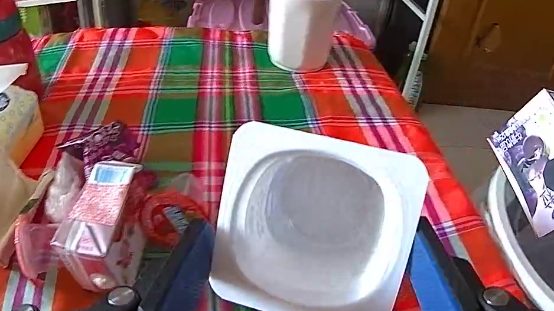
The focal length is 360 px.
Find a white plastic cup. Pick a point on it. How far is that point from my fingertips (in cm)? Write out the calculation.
Where the fingertips would meet: pixel (305, 223), depth ~ 13.1 cm
White plastic cup: pixel (321, 225), depth ~ 12.4 cm
Forward = object depth - fingertip depth = 12.4 - 13.1 = -0.7 cm
Right of the fingertips ~ 0.5 cm
Down from the fingertips ~ -0.1 cm
Straight-line distance = sqrt(forward**2 + right**2 + down**2) = sqrt((-0.7)**2 + 0.5**2 + (-0.1)**2) = 0.9 cm
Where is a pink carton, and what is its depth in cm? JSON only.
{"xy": [98, 225], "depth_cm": 16.8}
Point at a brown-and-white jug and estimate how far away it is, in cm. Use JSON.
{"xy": [303, 6], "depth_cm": 36.9}
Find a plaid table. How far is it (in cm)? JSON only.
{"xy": [193, 101], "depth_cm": 35.1}
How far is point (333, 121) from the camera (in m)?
0.352
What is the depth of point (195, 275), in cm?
9.4
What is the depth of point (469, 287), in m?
0.076
